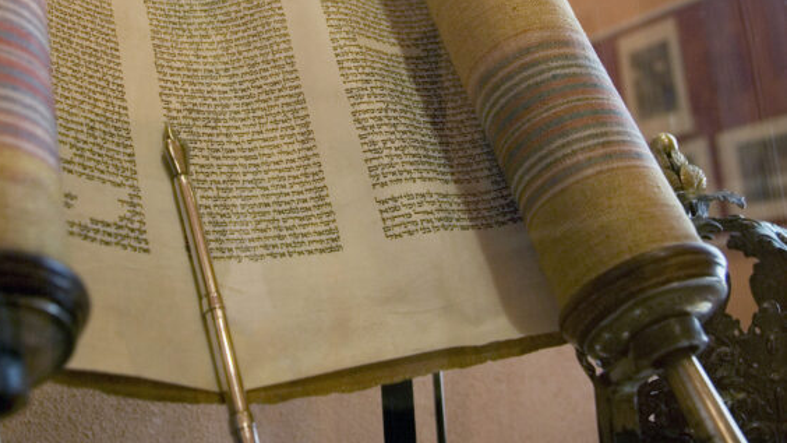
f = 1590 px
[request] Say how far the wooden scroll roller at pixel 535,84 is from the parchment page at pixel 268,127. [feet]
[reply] Approximately 0.8 ft.
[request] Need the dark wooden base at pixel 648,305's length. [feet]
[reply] Approximately 0.4 ft.
